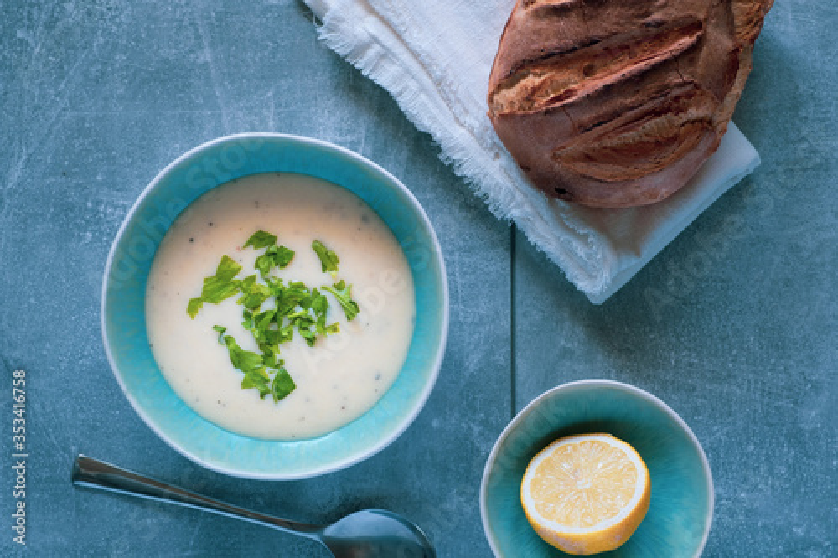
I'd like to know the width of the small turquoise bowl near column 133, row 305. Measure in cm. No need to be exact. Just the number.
16
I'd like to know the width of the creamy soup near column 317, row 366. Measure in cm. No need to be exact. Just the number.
13
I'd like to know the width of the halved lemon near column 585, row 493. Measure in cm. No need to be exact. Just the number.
6
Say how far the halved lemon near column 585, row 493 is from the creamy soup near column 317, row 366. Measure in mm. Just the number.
138
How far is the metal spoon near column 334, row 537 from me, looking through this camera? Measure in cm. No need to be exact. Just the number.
60
